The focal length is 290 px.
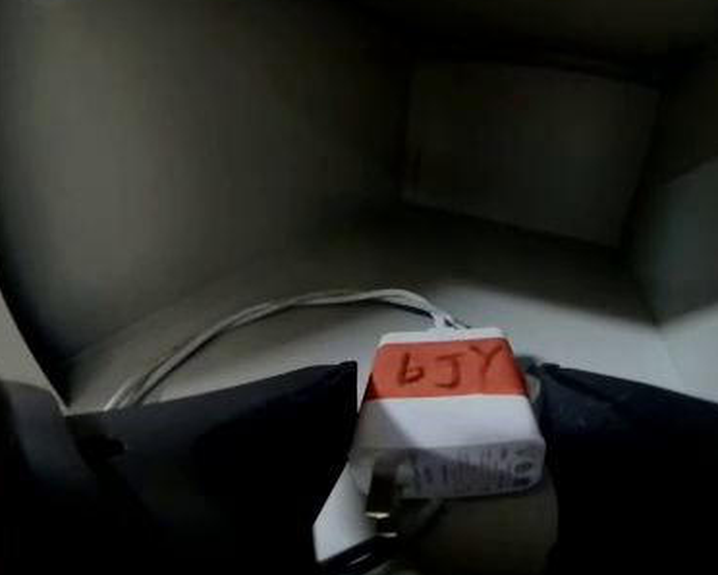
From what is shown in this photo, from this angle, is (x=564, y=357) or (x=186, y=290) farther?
(x=186, y=290)

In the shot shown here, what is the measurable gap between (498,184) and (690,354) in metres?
0.264

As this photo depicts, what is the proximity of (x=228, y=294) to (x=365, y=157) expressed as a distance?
184 millimetres

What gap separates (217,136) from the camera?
15.9 centimetres

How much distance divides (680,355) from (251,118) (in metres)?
0.306

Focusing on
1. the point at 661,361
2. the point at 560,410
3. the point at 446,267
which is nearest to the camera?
the point at 560,410

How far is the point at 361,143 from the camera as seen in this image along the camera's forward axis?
0.887 feet

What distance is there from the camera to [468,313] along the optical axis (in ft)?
0.590

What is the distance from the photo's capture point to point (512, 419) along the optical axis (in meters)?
0.073

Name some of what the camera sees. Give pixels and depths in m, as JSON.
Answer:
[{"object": "white charger block", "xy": [446, 423], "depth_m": 0.079}, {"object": "locker floor", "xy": [607, 282], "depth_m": 0.194}]

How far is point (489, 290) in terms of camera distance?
0.662 ft

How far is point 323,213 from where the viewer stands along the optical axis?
0.858ft

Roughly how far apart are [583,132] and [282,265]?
321 millimetres

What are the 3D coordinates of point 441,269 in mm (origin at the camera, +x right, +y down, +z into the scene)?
(65, -14, 231)

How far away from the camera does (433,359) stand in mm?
101

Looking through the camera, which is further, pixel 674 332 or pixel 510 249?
pixel 510 249

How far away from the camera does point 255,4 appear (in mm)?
131

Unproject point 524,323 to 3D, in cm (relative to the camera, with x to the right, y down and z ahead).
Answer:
(10.2, 2.7, 16.8)
